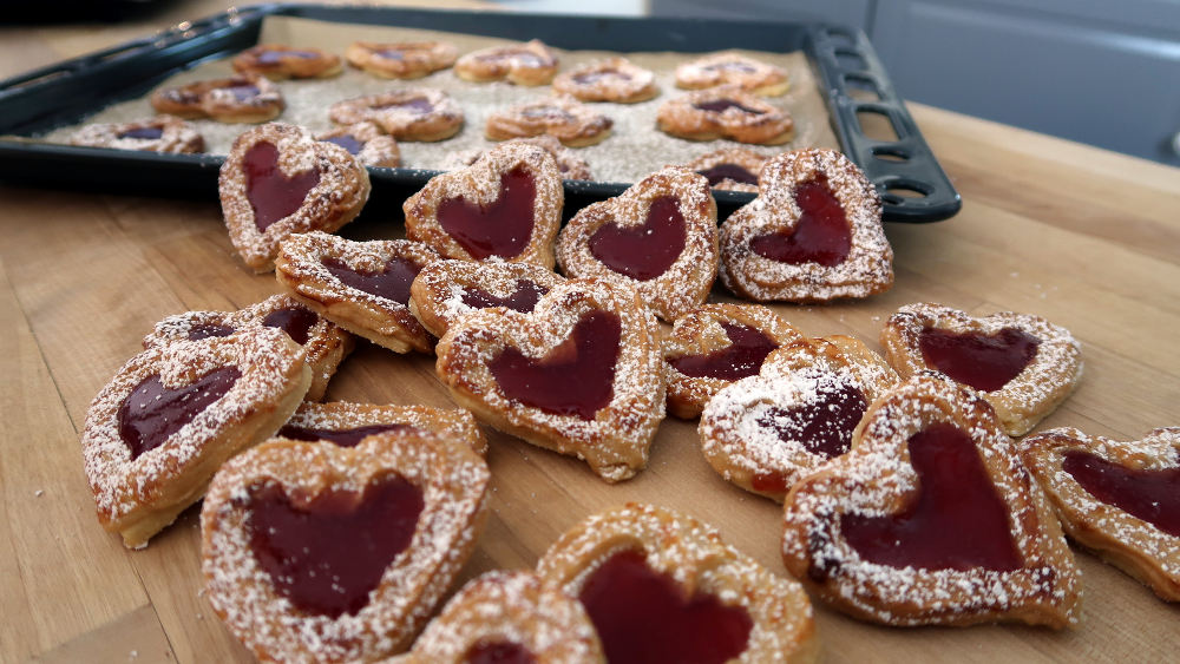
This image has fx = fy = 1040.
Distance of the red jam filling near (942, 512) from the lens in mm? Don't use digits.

Two hundred fifty-seven millimetres.

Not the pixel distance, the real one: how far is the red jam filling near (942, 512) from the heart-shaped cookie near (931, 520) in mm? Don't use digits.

Four millimetres.

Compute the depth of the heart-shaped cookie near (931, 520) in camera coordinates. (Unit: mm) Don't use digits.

Two hundred fifty-five millimetres.

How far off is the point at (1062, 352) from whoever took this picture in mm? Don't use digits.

Three hundred twenty-eight millimetres.

